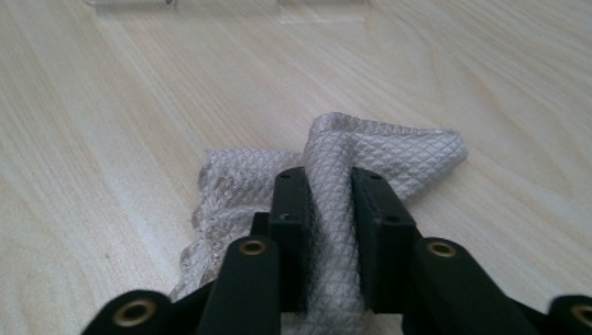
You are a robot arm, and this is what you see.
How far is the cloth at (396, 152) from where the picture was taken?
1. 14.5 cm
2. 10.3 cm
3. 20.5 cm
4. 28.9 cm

2. 10.3 cm

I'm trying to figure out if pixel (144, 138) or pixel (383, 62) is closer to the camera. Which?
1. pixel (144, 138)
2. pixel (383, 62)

1. pixel (144, 138)

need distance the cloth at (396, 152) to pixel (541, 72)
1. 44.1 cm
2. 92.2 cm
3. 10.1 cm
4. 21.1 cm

3. 10.1 cm

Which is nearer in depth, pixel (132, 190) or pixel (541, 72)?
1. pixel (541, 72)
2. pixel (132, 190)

2. pixel (132, 190)

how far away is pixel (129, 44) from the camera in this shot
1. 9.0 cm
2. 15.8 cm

2. 15.8 cm

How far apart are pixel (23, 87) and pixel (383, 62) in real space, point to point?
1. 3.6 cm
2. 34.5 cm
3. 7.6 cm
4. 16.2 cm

4. 16.2 cm

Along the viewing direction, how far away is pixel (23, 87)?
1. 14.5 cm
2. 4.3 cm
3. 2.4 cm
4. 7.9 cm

1. 14.5 cm

